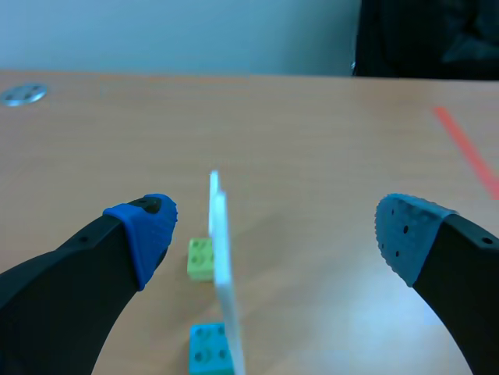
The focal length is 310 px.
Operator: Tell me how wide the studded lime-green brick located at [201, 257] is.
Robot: around 0.9 inches
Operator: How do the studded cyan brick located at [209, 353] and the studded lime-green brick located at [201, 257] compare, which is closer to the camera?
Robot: the studded cyan brick
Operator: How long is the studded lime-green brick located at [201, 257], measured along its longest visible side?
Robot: around 1.5 inches
